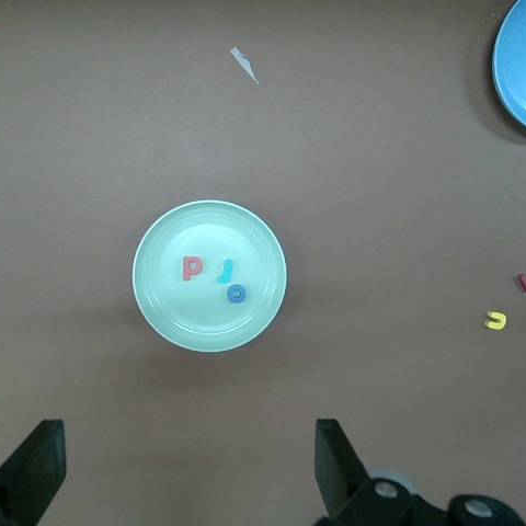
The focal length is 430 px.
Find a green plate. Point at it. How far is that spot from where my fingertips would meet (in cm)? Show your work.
Where the fingertips would meet: pixel (191, 428), depth ≈ 16.4 cm
Green plate: pixel (208, 271), depth ≈ 56.1 cm
Ahead = object depth − fingertip depth = 56.1 − 16.4 = 39.7 cm
Right of the fingertips ≈ -0.2 cm
Down from the fingertips ≈ -5.8 cm
Total distance = √(ahead² + right² + down²) = √(39.7² + (-0.2)² + (-5.8)²) = 40.1 cm
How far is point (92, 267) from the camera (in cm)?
56.3
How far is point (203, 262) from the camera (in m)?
0.559
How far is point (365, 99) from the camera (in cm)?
54.9
